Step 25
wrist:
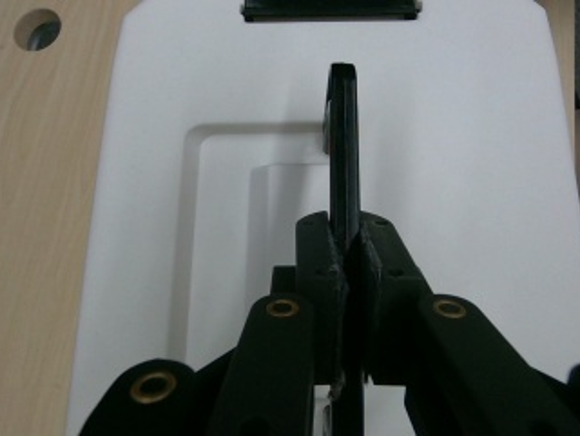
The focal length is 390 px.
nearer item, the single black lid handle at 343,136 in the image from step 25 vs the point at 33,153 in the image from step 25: the single black lid handle at 343,136 in the image from step 25
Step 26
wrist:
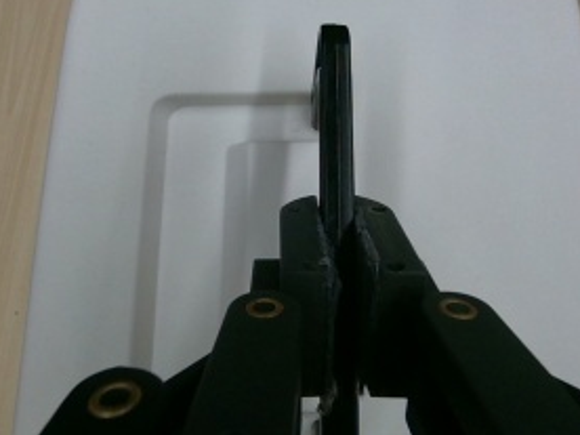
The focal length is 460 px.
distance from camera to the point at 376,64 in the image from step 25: 202 millimetres
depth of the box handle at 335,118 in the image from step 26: 113 millimetres
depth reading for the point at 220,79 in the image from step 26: 199 millimetres
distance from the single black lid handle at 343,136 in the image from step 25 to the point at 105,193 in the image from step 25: 137 millimetres
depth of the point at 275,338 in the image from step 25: 67 millimetres
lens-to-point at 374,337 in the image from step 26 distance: 83 millimetres
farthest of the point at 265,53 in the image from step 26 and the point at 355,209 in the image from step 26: the point at 265,53 in the image from step 26
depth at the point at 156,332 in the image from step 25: 184 millimetres
